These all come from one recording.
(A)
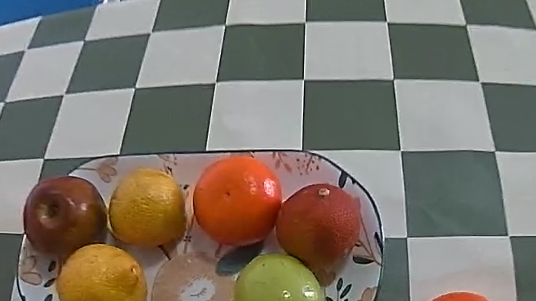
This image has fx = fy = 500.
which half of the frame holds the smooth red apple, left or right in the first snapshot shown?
left
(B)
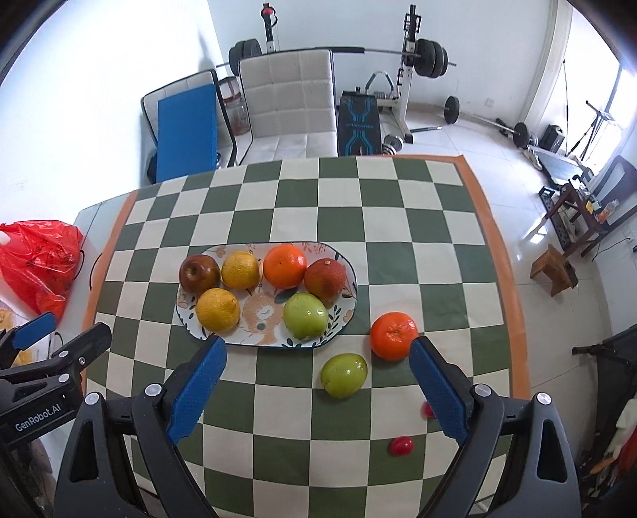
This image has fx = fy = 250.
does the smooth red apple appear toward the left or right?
left
